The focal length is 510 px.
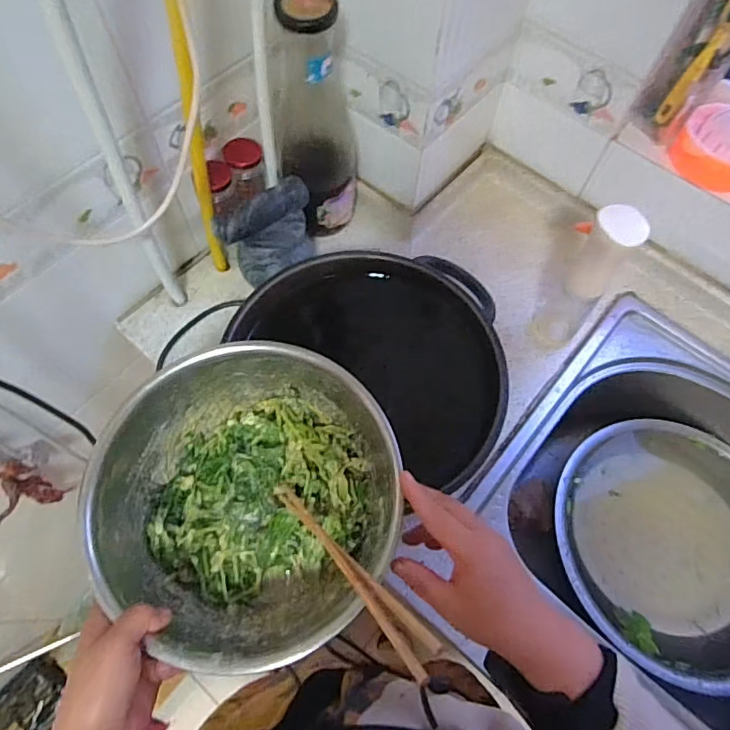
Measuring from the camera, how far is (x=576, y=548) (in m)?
0.719

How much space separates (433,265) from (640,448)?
0.458 m

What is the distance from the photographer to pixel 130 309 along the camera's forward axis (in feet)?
2.283

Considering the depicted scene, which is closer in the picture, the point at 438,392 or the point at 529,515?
the point at 438,392

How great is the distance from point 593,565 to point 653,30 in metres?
0.667

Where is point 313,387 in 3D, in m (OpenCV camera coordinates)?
(-0.050, 0.021, 0.495)

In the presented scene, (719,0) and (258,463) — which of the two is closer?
(258,463)

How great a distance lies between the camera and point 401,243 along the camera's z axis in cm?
75.8

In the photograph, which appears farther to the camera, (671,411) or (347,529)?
(671,411)

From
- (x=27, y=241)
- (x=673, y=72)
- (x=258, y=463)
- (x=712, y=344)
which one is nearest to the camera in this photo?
(x=258, y=463)

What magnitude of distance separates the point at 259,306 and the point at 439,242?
302mm

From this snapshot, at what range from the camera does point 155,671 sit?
1.254ft

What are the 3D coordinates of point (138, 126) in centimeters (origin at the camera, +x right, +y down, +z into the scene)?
(-23.8, -25.1, 54.0)

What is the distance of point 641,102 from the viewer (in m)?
0.666

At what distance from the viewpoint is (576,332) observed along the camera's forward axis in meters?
0.691

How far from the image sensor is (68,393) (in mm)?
682

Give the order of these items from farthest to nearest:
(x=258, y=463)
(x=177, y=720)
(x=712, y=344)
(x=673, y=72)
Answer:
(x=177, y=720) > (x=712, y=344) > (x=673, y=72) > (x=258, y=463)

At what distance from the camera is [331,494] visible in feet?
1.551

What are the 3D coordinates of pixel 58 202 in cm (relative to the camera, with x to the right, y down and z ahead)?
(-31.1, -16.5, 51.8)

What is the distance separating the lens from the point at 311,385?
492mm

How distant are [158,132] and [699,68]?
623 mm

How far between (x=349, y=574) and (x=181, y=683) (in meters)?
1.013

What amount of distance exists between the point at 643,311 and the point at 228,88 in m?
0.621
